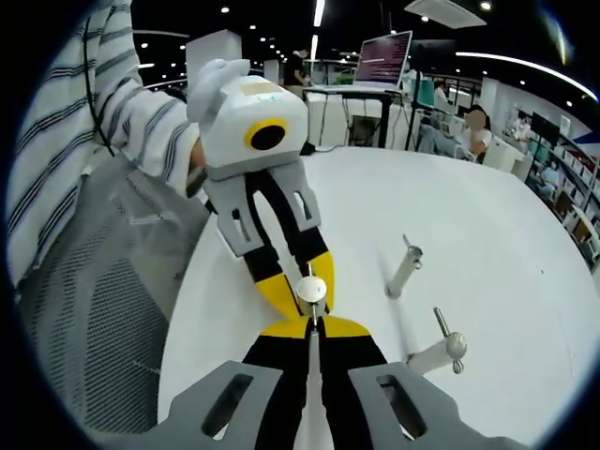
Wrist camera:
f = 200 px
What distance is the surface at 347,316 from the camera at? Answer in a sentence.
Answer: Its depth is about 16.7 cm.
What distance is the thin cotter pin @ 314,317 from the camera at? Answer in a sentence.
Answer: Its depth is about 11.8 cm.
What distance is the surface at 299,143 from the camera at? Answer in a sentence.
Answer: Its depth is about 13.2 cm.
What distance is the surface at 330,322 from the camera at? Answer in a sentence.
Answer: Its depth is about 10.2 cm.
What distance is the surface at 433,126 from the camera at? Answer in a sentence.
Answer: Its depth is about 214.7 cm.
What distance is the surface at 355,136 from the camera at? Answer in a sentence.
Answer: Its depth is about 215.9 cm.
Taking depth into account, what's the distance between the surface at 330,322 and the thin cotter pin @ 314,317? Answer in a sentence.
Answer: It comes to 1.8 cm.
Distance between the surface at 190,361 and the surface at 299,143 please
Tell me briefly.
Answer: Somewhere around 20.6 cm.
